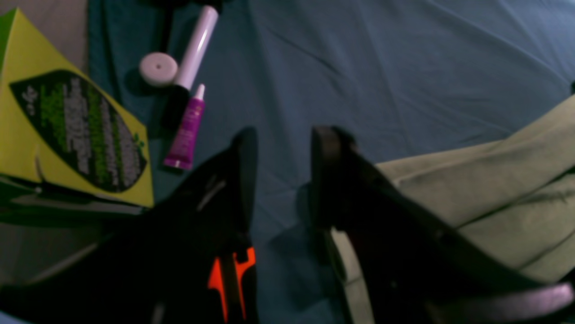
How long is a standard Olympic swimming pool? An Olympic swimming pool is 50 metres long.
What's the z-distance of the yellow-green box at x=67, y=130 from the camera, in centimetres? 13.9 cm
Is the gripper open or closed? It's slightly open
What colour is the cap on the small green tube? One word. Purple-tube
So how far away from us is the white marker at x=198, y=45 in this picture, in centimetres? 24.5 cm
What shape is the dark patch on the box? It is a pointed oval, like a leaf.
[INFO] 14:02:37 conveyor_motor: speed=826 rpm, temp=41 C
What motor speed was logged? The logged motor speed was 826 rpm.
